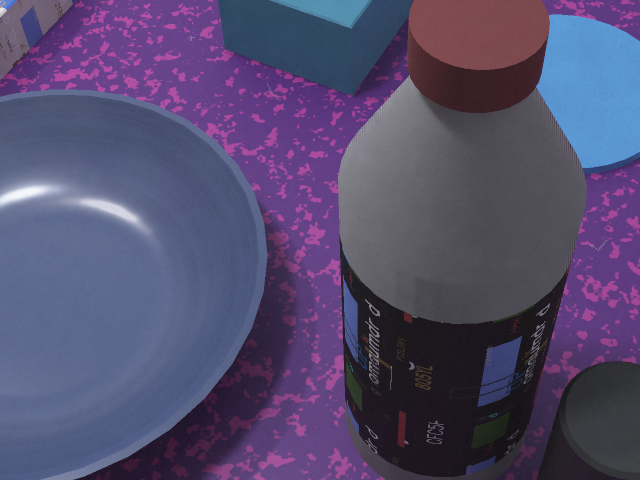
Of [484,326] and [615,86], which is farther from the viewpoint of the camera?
[615,86]

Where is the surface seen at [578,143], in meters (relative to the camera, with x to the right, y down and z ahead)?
(0.105, -0.039, 0.443)

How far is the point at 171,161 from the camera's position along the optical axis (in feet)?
1.398

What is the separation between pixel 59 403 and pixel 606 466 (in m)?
0.191

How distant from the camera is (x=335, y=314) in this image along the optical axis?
404 mm

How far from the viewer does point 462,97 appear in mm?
233

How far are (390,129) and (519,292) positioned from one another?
0.051 metres

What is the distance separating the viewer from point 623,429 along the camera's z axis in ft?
0.956

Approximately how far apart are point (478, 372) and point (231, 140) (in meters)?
0.195

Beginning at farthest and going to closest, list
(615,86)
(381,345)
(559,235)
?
(615,86), (381,345), (559,235)

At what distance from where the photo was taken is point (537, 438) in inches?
14.65

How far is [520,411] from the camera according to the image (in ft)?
1.087

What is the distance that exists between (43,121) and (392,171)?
0.222m

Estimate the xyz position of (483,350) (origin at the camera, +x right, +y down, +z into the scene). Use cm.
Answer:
(4.3, 2.9, 28.6)

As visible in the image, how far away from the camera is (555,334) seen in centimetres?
39.6

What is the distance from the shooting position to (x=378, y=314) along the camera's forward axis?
287mm

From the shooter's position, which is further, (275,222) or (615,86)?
(615,86)

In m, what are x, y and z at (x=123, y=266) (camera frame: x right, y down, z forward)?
(-0.074, 0.010, 0.415)

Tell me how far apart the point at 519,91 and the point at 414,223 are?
4.1 centimetres

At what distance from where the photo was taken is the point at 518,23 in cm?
23.3

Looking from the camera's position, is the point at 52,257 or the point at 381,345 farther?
the point at 52,257

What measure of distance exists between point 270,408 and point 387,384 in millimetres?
81

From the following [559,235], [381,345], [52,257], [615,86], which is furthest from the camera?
[615,86]
